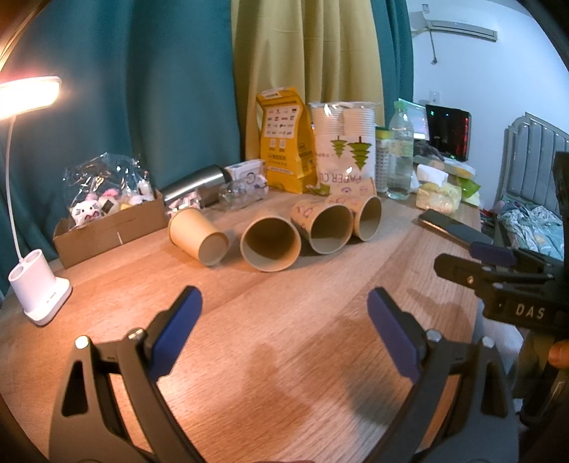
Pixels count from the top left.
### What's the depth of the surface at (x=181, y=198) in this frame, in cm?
about 40.1 cm

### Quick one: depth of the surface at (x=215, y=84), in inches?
about 17.0 in

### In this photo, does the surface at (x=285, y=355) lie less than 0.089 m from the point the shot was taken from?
no

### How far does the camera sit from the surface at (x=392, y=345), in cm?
about 7.7 cm

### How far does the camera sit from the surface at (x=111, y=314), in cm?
about 19.5 cm

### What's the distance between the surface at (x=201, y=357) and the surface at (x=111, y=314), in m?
about 0.144 m

